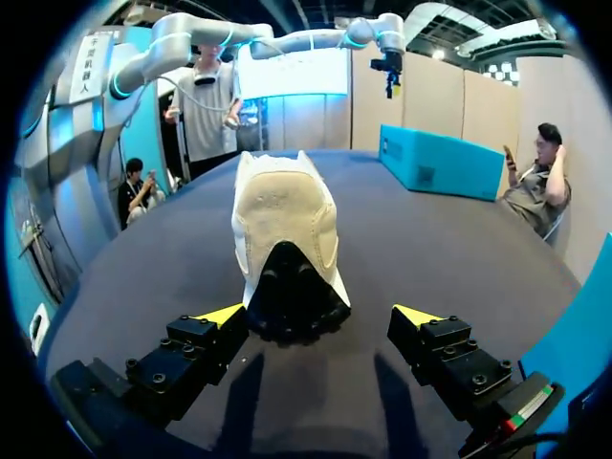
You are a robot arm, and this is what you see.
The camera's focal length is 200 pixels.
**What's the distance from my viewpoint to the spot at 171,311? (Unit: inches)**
The estimated depth of the spot at 171,311 from the camera is 6.1 inches.

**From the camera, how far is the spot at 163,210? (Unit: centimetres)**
The spot at 163,210 lies at roughly 36.9 centimetres from the camera.

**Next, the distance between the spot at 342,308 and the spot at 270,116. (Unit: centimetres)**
Between the spot at 342,308 and the spot at 270,116, the distance is 229.2 centimetres.

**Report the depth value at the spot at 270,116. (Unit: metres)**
Looking through the camera, the spot at 270,116 is about 1.899 metres away.

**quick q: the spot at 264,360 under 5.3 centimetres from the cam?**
nope

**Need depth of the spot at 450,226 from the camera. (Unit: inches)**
In camera coordinates, the spot at 450,226 has a depth of 11.5 inches.

